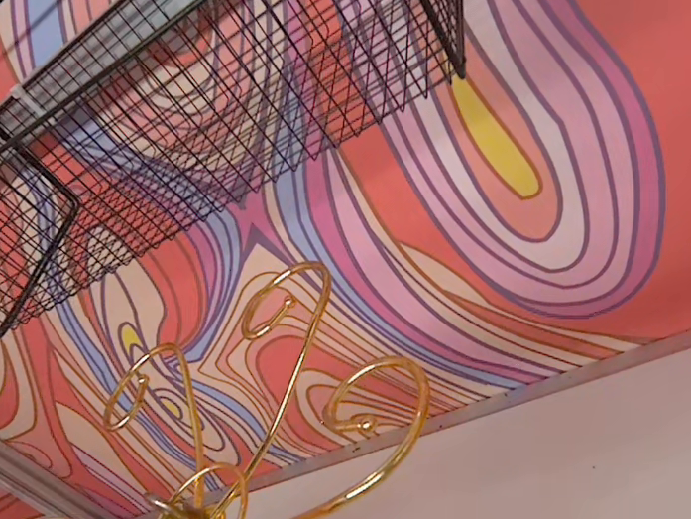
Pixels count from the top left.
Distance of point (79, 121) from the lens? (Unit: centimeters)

Roughly 58.5 cm

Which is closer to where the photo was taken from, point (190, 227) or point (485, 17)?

Point (485, 17)

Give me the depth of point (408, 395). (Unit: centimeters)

Roughly 71.6 cm

